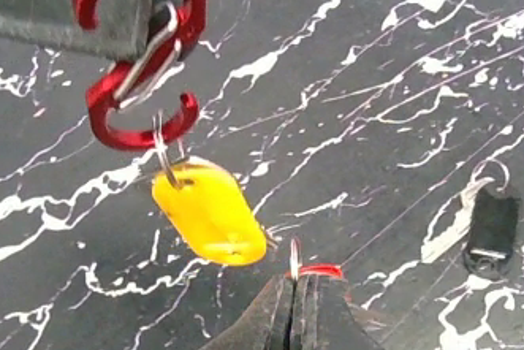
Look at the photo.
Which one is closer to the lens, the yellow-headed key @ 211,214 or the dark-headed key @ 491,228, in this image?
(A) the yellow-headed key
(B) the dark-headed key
A
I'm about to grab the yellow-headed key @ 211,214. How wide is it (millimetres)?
20 millimetres
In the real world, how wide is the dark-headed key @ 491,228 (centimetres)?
2.1 centimetres
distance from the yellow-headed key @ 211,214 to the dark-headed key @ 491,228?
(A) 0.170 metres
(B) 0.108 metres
A
